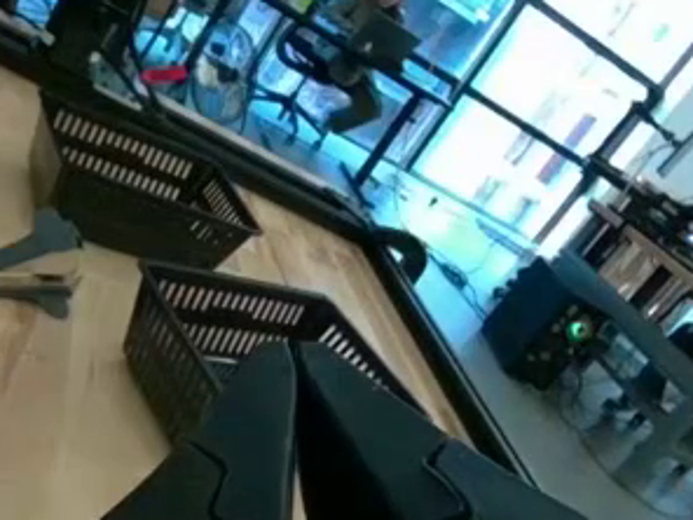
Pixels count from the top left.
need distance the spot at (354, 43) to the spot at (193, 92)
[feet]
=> 3.4
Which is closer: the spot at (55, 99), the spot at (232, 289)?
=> spot at (232, 289)
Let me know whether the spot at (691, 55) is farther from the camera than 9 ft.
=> Yep
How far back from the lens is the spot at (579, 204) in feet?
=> 14.9
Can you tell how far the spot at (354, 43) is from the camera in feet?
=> 13.5
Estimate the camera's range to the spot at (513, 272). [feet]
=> 14.3
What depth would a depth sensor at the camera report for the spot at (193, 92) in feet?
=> 11.5
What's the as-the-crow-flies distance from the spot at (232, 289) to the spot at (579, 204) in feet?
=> 14.3
